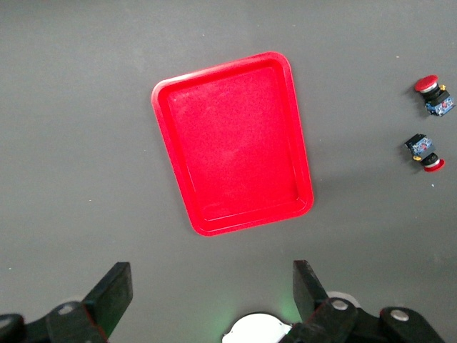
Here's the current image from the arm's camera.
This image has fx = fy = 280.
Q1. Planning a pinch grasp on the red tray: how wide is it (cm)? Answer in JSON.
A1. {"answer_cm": 26.2}

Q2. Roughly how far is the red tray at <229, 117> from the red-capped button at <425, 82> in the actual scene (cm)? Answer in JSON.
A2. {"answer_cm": 37.6}

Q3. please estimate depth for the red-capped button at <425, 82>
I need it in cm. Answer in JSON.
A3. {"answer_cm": 51.6}

